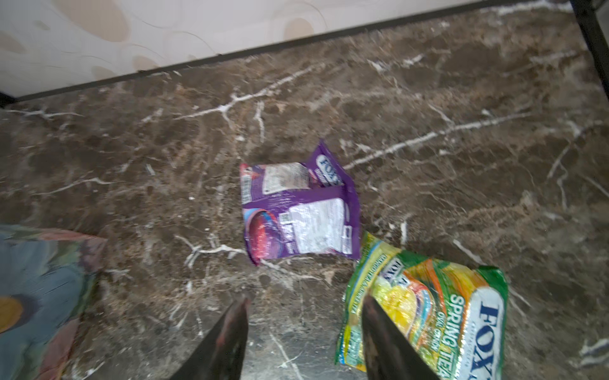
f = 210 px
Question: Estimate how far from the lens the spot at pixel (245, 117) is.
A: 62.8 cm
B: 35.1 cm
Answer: B: 35.1 cm

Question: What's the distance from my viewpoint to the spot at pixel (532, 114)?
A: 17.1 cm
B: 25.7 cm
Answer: B: 25.7 cm

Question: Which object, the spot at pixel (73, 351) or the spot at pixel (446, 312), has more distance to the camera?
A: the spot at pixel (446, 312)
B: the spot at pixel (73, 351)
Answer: B: the spot at pixel (73, 351)

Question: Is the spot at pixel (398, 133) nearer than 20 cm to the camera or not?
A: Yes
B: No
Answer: B: No

